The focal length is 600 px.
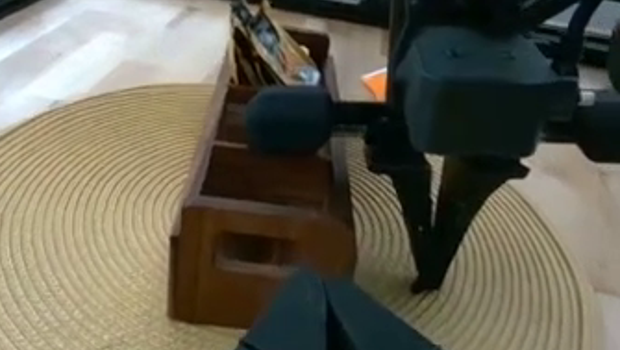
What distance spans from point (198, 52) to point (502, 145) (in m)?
0.378

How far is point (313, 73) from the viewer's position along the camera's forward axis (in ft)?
1.283

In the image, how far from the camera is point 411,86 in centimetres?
23.3

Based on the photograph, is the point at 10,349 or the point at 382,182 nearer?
the point at 10,349

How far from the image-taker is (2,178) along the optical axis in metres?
0.340

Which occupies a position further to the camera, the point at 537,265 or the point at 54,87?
the point at 54,87

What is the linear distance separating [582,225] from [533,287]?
3.56 inches

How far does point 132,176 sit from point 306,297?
292 millimetres

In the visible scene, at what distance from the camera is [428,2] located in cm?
26.2

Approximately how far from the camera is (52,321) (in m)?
0.257

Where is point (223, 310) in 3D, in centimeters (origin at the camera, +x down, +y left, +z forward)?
(6.1, 3.9, 26.7)

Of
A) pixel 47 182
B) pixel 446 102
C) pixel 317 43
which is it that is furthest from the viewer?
pixel 317 43

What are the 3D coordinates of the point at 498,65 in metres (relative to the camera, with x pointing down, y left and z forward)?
(-0.040, -0.069, 0.225)

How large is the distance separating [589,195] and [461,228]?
0.172 metres

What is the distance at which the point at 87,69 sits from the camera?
0.485 metres

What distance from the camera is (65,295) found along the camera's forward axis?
271 millimetres

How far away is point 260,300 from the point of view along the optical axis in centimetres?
26.5

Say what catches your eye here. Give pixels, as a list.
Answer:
- wooden tray [254, 199]
